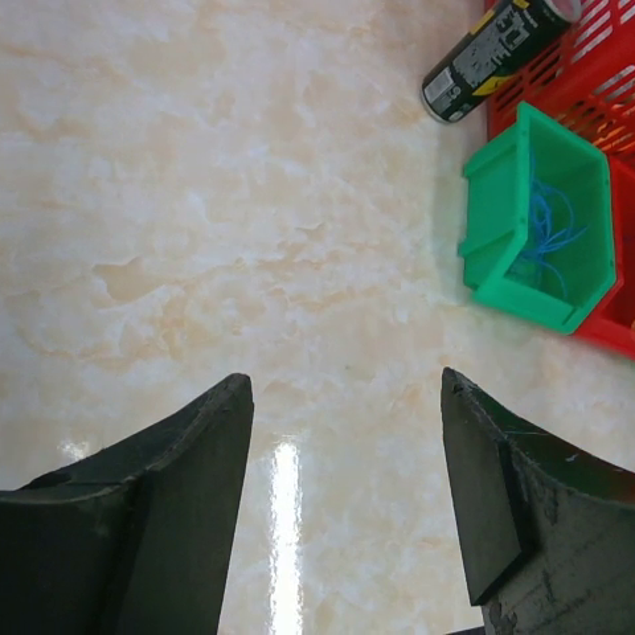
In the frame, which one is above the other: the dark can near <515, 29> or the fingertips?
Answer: the dark can near <515, 29>
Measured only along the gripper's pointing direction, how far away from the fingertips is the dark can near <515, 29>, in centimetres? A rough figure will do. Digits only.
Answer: 37
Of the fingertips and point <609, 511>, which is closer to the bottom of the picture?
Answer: point <609, 511>
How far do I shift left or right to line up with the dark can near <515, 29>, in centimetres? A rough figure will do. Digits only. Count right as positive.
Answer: 14
